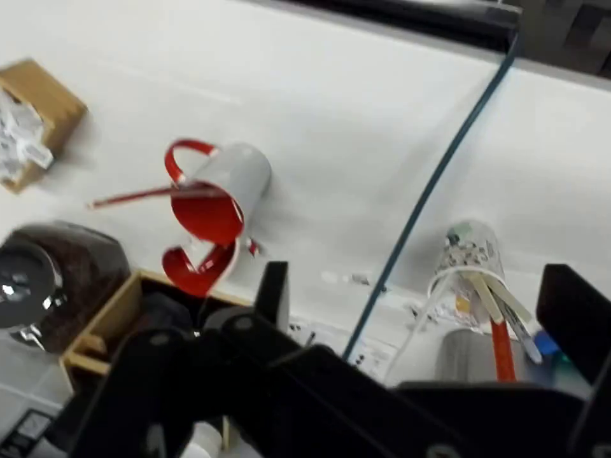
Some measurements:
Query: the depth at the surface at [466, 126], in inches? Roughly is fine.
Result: 18 inches
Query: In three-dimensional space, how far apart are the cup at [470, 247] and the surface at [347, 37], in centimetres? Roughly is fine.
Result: 26 centimetres
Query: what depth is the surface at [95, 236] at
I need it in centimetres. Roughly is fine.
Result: 79 centimetres
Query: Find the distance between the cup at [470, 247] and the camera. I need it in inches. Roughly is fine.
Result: 20 inches
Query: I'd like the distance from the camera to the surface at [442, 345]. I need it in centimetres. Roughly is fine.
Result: 71 centimetres
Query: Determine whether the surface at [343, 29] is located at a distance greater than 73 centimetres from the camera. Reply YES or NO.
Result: NO
